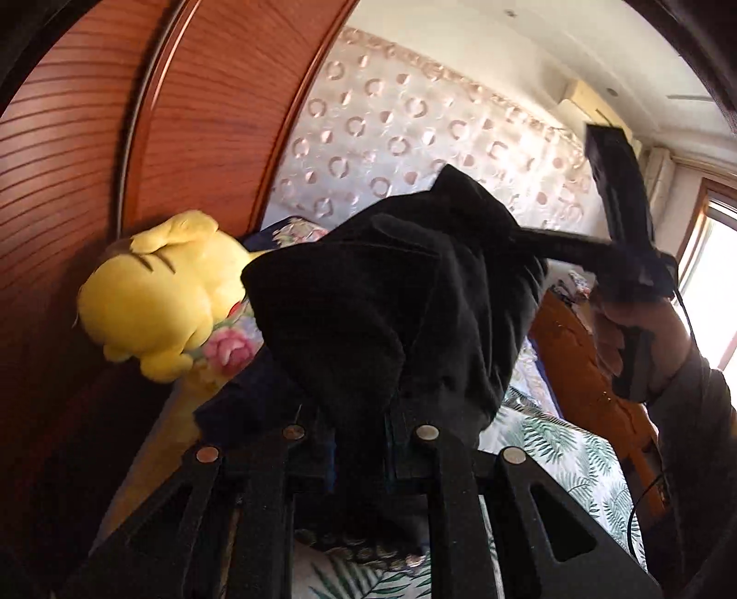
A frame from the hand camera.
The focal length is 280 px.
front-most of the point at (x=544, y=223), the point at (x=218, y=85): The point at (x=218, y=85).
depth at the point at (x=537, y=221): 1.66 m.
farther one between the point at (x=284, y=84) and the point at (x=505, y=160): The point at (x=505, y=160).
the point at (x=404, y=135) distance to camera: 1.55 m.
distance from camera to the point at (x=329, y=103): 1.49 m.
